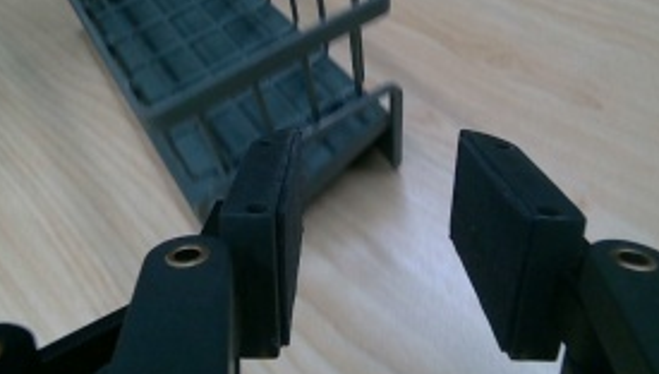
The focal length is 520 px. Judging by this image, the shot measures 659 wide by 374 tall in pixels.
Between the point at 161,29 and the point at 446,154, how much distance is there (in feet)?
0.594

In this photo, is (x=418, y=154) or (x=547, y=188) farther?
(x=418, y=154)

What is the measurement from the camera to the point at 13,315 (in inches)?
9.25

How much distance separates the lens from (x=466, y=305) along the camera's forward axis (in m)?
0.213

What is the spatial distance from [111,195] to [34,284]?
2.10 inches

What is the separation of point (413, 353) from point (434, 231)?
5.5 centimetres

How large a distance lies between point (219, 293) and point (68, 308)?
20.3cm

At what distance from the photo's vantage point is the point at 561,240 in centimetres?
7.3

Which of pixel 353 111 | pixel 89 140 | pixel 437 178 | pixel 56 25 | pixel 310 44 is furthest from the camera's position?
pixel 56 25

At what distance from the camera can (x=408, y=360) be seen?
20.4 cm

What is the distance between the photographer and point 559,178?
0.786ft

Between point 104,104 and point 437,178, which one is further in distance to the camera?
point 104,104

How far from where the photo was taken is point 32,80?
328 mm

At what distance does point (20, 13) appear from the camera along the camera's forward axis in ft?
1.217

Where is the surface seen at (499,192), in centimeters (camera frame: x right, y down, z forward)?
(2.6, 0.1, 8.1)

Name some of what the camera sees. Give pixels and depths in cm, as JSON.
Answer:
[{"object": "basket", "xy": [214, 22], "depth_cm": 29.8}]

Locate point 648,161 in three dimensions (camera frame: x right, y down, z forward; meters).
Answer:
(0.148, -0.012, 0.239)

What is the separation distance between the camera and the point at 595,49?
28.2 cm
